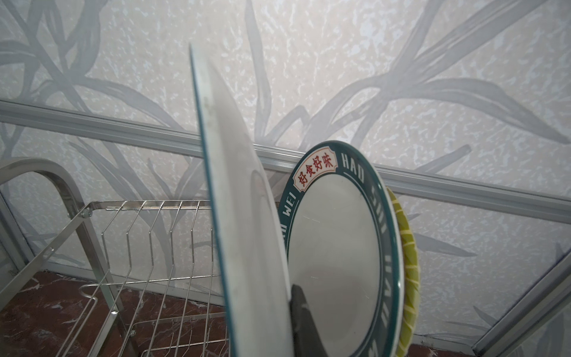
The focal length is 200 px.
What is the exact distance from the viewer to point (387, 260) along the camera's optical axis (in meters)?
0.113

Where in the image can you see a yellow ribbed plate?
(407,278)

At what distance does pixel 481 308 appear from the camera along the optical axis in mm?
465

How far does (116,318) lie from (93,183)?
0.890ft

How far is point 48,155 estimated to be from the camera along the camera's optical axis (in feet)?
1.351

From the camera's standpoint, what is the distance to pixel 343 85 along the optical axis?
30.6 cm

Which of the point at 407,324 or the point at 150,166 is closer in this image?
the point at 407,324

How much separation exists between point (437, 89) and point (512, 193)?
0.203 m

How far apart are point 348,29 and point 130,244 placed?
0.620m

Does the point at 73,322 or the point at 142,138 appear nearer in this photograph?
the point at 142,138

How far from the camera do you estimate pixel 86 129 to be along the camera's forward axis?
0.337m

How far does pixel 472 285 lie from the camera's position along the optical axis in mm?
442

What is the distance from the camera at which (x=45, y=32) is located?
1.034 ft

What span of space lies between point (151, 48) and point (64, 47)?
14.6 centimetres

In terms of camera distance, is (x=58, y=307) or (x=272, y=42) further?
(x=58, y=307)

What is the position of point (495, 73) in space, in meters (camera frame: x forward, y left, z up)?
(0.280, -0.303, 0.139)

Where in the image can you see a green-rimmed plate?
[337, 247]

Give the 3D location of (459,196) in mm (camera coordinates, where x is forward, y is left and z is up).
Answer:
(322, -292, -25)

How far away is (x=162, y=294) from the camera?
1.667 ft
